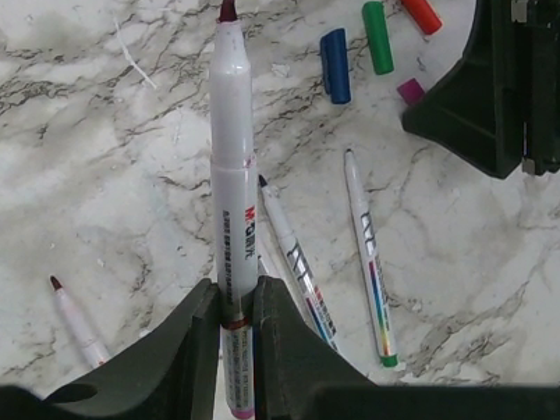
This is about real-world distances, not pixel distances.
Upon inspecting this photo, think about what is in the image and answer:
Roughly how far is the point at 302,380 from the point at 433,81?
1.013 feet

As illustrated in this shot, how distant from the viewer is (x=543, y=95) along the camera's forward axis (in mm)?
238

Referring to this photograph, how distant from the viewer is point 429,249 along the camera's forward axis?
34.6 centimetres

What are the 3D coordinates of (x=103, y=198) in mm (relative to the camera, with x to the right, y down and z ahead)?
(-86, -6, 263)

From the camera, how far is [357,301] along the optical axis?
0.322m

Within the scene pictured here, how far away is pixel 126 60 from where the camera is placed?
0.271m

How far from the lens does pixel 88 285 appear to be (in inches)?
10.15

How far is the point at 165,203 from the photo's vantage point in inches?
10.86

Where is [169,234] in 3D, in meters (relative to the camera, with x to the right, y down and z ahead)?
(-0.056, 0.012, 0.276)

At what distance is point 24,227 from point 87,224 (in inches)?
1.10

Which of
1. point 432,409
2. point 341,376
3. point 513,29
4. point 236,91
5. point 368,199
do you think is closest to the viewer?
point 432,409

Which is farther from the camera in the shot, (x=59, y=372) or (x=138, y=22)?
(x=138, y=22)

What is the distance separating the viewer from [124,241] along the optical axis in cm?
26.6

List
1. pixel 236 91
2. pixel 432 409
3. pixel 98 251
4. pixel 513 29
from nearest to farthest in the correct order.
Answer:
pixel 432 409
pixel 236 91
pixel 513 29
pixel 98 251

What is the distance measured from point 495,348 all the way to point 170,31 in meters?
0.285

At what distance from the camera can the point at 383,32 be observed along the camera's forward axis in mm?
326

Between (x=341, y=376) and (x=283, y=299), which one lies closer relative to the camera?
(x=341, y=376)

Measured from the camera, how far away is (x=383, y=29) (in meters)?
0.326

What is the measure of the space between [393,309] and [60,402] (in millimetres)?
285

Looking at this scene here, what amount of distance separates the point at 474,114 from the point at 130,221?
0.184 meters

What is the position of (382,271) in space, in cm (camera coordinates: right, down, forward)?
(6.1, 3.7, 33.0)

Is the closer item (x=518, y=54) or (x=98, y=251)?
(x=518, y=54)

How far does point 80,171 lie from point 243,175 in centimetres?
16.7
